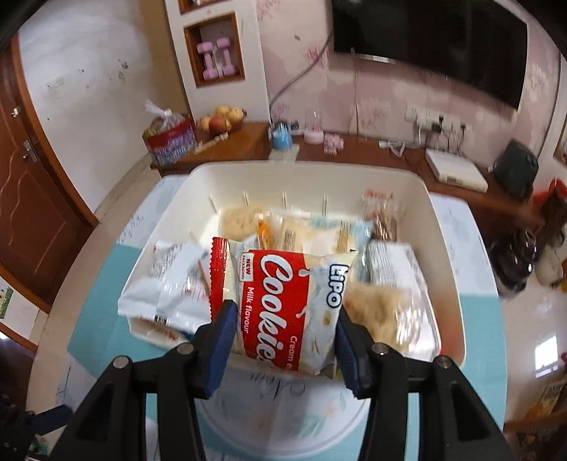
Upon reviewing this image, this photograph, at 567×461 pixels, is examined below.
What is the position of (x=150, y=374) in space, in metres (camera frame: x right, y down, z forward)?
(-0.047, 0.050, 0.058)

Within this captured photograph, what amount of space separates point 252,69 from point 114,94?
1.49 m

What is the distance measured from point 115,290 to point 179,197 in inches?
7.51

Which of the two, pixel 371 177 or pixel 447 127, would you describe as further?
pixel 447 127

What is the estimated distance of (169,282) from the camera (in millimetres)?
161

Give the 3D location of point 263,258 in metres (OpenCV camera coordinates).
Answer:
(-0.009, 0.013, 0.103)

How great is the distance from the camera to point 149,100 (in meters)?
1.78

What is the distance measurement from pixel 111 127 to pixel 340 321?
227.5cm

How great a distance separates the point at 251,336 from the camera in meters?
0.10

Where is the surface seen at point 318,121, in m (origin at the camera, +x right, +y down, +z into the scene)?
(0.183, -0.582, 1.098)

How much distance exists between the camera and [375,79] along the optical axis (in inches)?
34.75

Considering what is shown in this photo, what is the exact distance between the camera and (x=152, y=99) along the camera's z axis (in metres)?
1.82

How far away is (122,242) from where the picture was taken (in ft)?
1.14

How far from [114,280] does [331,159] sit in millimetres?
947

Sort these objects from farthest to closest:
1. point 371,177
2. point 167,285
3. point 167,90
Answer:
point 167,90
point 371,177
point 167,285

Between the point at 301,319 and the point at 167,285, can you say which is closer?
the point at 301,319

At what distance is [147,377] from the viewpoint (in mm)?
56

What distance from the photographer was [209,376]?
0.198ft

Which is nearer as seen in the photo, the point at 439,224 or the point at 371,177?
the point at 439,224

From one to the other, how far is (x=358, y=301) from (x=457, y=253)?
0.26 meters

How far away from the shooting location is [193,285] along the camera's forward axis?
16.5 cm

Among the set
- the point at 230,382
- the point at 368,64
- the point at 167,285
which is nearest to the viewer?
the point at 167,285

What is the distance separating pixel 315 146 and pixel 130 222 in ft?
3.03
